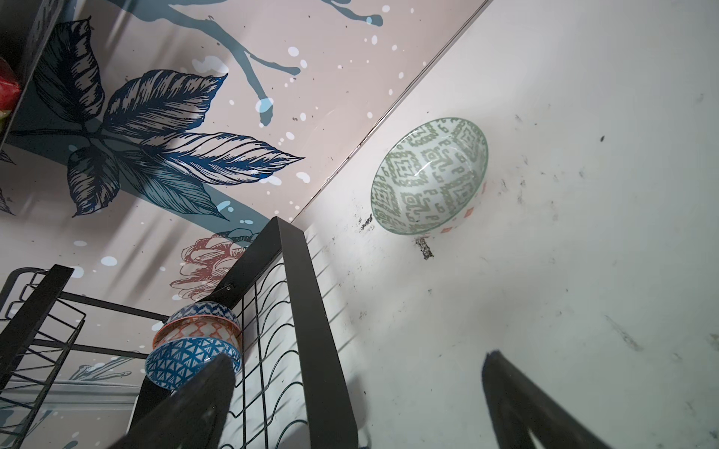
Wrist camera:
Query: Break down the path from the hand to the dish rack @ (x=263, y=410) into its three gripper-frame parts.
A. 11 centimetres to the left, 22 centimetres down and 11 centimetres forward
B. 11 centimetres to the left, 22 centimetres up and 11 centimetres forward
C. 11 centimetres to the right, 22 centimetres down and 11 centimetres forward
D. 11 centimetres to the right, 22 centimetres up and 11 centimetres forward
Result: A. 11 centimetres to the left, 22 centimetres down and 11 centimetres forward
Query: How much does the wrist need to advance for the fingertips to be even with the blue geometric bowl @ (x=178, y=359)?
A. 9 centimetres
B. 17 centimetres
Result: B. 17 centimetres
Query: How far apart sideways are the gripper tips and the blue geometric bowl @ (x=178, y=359), and in what direction?
A. 24 centimetres to the right
B. 24 centimetres to the left
Result: B. 24 centimetres to the left
